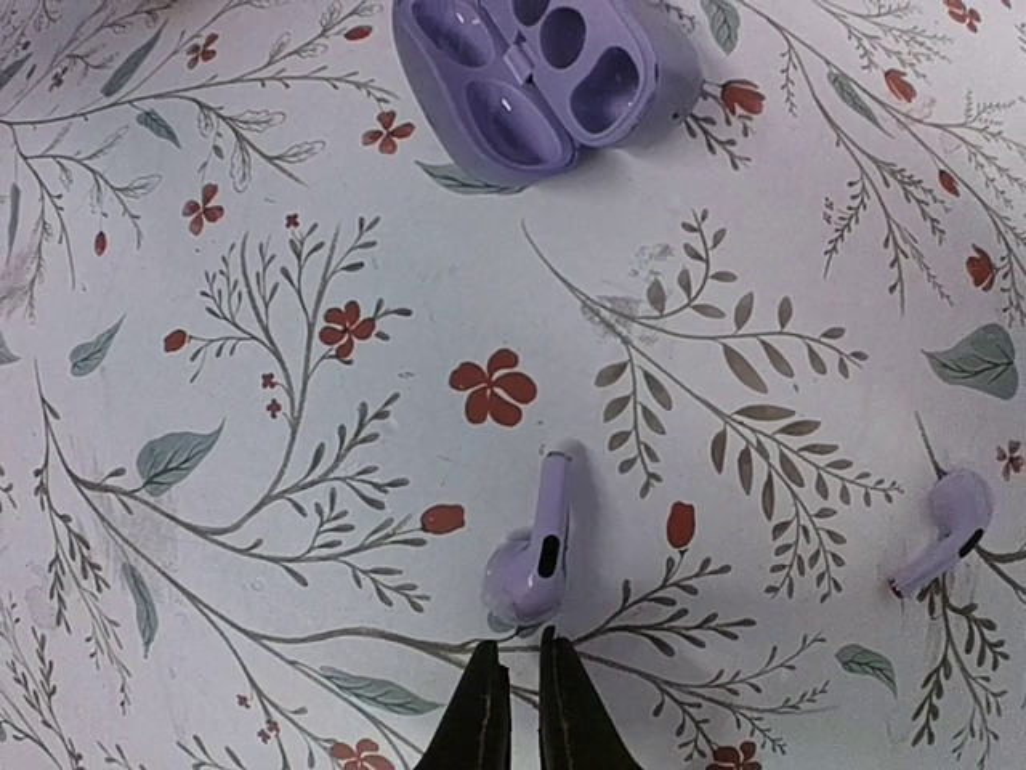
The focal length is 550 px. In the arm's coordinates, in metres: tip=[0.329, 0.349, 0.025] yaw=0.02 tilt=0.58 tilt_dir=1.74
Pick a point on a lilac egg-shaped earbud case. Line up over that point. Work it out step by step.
Lilac egg-shaped earbud case: at (521, 84)
Spot straight below the gripper: (528, 638)
Gap right in the picture ≈ 0.002 m
Gap up in the picture ≈ 0.117 m
Picture right, in the arm's axes = (cos(yaw), sin(yaw)) = (cos(0.02), sin(0.02)) = (1.000, 0.020)
Picture up, in the arm's axes = (-sin(yaw), cos(yaw)) = (-0.020, 1.000)
Move = gap right * picture right + gap up * picture up = 0.002 * (1.000, 0.020) + 0.117 * (-0.020, 1.000) = (0.000, 0.117) m
New position = tip + move = (0.329, 0.349) + (0.000, 0.117) = (0.329, 0.466) m
Distance to move = sqrt(0.000^2 + 0.117^2) = 0.117 m
Lined up already (within 0.02 m)? 0.117 >= 0.02, so no
